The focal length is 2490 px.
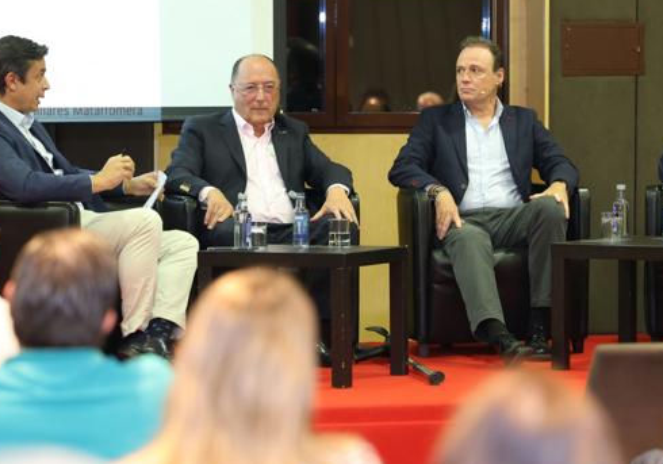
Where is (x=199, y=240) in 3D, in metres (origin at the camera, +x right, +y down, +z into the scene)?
(-0.49, 0.03, 9.33)

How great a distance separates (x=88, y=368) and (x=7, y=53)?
541 cm

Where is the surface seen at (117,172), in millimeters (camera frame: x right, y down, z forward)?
(-773, -215, 8986)

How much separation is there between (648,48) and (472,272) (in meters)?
2.34

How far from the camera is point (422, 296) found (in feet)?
30.6

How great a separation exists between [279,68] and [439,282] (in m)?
1.72

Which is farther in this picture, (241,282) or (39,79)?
(39,79)

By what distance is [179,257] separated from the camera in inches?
356

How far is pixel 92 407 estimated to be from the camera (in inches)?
147

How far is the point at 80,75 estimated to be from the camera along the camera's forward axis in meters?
10.3

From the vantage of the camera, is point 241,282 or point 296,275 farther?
point 296,275

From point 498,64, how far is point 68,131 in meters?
1.92

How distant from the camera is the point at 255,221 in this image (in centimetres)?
958

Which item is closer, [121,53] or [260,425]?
[260,425]

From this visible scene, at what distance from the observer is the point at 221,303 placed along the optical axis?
3.00 m

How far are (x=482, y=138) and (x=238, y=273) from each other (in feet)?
22.6

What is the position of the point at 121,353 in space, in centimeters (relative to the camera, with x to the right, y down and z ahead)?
(-75, 44, 892)

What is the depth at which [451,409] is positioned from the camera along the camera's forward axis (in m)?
7.64

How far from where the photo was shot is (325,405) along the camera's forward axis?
25.0 feet

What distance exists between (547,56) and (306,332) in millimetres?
8043

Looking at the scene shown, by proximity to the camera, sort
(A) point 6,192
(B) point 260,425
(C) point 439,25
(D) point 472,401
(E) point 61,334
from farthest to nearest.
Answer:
(C) point 439,25 → (A) point 6,192 → (E) point 61,334 → (B) point 260,425 → (D) point 472,401

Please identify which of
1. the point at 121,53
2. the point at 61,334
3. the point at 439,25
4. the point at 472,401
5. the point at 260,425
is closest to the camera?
the point at 472,401

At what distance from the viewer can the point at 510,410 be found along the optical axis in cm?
215
